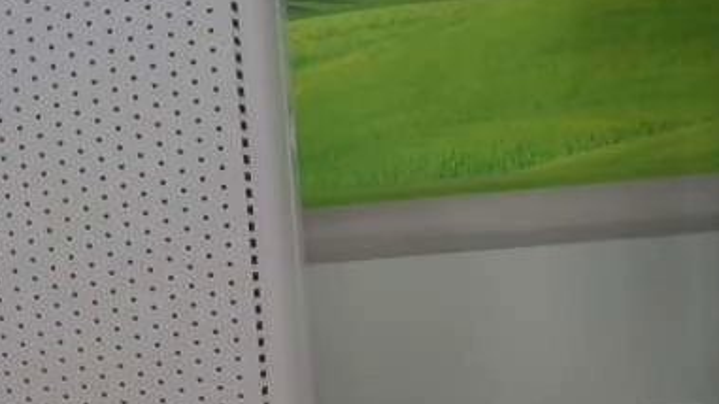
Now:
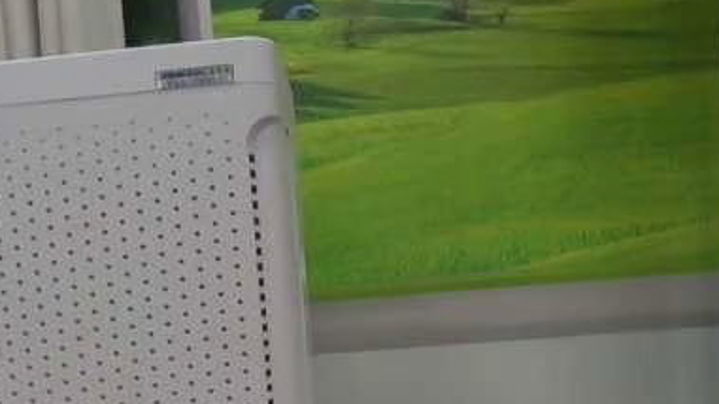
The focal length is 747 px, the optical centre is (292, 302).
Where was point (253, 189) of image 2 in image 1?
[234, 7]
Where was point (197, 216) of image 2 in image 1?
[172, 40]
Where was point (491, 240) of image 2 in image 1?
[495, 141]
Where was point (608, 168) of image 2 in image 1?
[619, 63]
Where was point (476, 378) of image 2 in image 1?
[480, 288]
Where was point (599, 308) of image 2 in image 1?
[609, 212]
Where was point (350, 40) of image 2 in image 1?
out of view
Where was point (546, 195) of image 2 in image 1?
[553, 92]
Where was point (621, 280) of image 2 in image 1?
[633, 181]
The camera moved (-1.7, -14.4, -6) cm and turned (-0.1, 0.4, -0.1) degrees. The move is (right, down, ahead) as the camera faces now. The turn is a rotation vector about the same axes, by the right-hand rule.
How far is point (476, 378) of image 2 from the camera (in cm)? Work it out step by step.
Match in image 1: (480, 288)
Lens distortion: small
Corrected for the turn = (480, 288) rotated by (0.1, -0.4, 0.1) degrees = (474, 287)
Parallax in y = 287 - 378 = -91 px
Pixels from centre = 287 - 302 = -15 px
Depth = (focal length * move down - pixels from centre * move ahead) / parallax = (747 * (-14.4) - (-15) * (-6)) / (-91) = (-10756.8 - 90) / (-91) = -10846.8 / (-91) = 119.2 cm
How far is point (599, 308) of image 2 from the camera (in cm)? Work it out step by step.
Match in image 1: (609, 212)
Lens distortion: small
Corrected for the turn = (609, 212) rotated by (0.1, -0.4, 0.1) degrees = (603, 211)
Parallax in y = 211 - 308 = -97 px
Pixels from centre = 211 - 302 = -91 px
Depth = (focal length * move down - pixels from centre * move ahead) / parallax = (747 * (-14.4) - (-91) * (-6)) / (-97) = (-10756.8 - 546) / (-97) = -11302.8 / (-97) = 116.5 cm
